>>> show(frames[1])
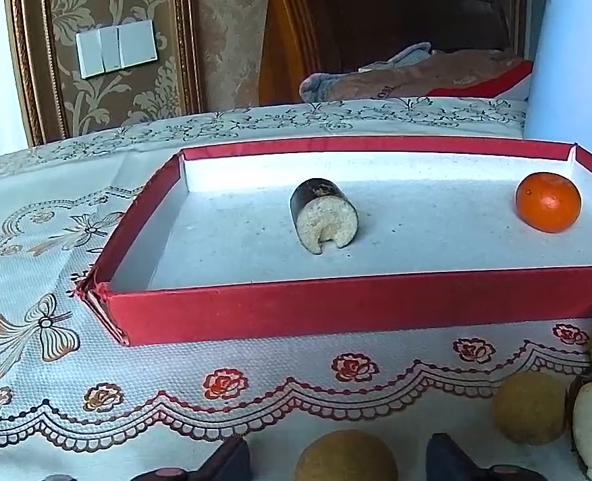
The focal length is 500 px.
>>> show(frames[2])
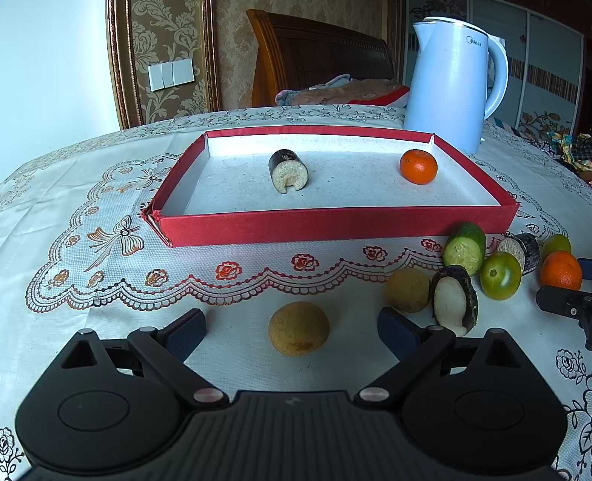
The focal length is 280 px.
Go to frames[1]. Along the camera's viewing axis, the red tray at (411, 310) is eight inches out.
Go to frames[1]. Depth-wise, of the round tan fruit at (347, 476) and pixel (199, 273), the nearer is the round tan fruit at (347, 476).
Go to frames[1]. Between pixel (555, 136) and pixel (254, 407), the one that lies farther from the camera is pixel (555, 136).
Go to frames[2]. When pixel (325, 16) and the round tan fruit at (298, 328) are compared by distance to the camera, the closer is the round tan fruit at (298, 328).
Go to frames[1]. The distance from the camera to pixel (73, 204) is sixteen inches.
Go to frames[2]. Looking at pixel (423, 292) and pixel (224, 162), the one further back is pixel (224, 162).
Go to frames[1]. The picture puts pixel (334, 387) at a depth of eight inches.
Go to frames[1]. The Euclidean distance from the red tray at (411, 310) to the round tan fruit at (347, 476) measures four inches.
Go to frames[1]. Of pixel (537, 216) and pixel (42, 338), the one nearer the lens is pixel (42, 338).
